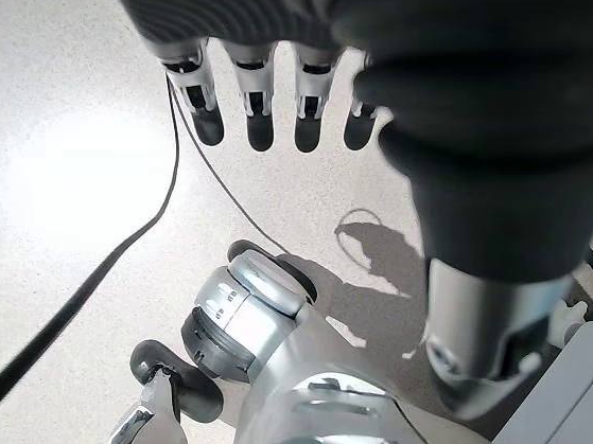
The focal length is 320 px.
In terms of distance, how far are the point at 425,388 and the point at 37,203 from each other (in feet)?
2.785

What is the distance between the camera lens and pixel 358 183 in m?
0.718

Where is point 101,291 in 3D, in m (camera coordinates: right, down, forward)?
(-0.349, 0.125, 0.560)

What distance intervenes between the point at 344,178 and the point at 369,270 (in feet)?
0.683

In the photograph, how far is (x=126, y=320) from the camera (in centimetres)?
56.6

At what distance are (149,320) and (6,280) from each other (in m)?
0.248

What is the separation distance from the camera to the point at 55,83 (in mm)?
556

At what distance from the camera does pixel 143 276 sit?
573 millimetres

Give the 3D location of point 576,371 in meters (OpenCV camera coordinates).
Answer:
(0.498, 0.268, 0.604)

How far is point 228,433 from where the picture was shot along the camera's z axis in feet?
2.074

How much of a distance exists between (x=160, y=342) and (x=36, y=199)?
331 mm

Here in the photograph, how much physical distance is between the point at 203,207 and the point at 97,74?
290 mm

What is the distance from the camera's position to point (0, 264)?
0.535 m

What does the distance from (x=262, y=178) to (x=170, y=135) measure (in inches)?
7.50

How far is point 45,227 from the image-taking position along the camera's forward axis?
1.796 feet

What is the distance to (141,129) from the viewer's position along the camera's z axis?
0.576 metres

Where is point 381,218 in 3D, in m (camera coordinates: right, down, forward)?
(0.183, -0.007, 0.721)

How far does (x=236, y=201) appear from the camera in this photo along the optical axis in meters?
0.619
